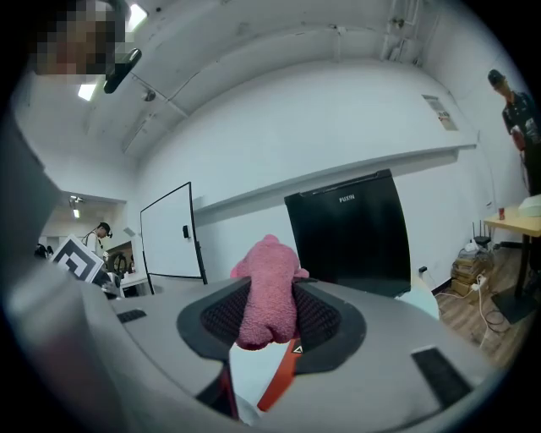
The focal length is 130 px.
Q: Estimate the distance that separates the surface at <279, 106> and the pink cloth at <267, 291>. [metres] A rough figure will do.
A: 1.44 m
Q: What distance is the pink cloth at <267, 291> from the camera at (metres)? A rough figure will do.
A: 0.09 m
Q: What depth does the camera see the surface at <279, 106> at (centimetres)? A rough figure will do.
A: 100 cm
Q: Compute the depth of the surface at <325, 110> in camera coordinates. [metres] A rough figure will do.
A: 0.88 m
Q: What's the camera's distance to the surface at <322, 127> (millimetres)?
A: 880 mm
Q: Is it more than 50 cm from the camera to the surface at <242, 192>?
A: yes
